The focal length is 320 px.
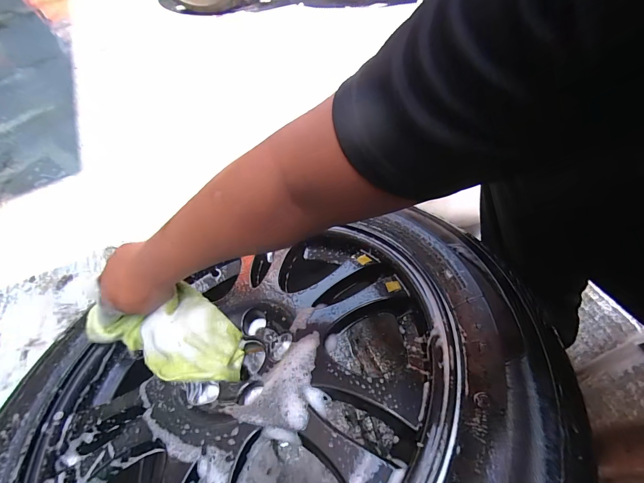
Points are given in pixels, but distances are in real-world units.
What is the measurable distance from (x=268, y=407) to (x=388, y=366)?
38.7 cm

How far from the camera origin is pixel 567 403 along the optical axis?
245mm

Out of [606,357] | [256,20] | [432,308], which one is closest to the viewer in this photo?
[432,308]

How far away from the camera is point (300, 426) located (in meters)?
0.299

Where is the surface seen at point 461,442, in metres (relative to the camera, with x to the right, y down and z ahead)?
(0.106, 0.152, 0.243)

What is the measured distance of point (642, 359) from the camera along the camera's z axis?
2.048ft

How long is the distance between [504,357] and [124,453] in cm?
38.9

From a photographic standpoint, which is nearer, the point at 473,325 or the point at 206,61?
the point at 473,325

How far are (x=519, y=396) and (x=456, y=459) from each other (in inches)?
2.70

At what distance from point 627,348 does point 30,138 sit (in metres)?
1.887

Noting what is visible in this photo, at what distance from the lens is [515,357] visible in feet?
0.886

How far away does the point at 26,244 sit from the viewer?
1.072 metres

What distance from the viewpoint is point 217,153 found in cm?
200.0

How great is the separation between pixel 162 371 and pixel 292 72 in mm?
1850

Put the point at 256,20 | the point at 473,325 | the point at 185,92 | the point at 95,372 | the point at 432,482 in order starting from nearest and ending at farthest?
the point at 432,482
the point at 473,325
the point at 95,372
the point at 256,20
the point at 185,92

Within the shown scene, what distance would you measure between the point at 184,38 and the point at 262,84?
0.451m

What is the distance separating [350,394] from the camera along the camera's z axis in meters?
0.315

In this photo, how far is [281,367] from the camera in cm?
35.6

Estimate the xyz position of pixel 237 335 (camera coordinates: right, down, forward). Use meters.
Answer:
(-0.112, 0.125, 0.427)

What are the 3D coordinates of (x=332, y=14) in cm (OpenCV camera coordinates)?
(5.1, -113.1, 160.5)

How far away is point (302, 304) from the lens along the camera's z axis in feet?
1.382

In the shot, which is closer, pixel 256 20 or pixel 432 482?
pixel 432 482

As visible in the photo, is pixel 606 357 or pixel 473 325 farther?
pixel 606 357
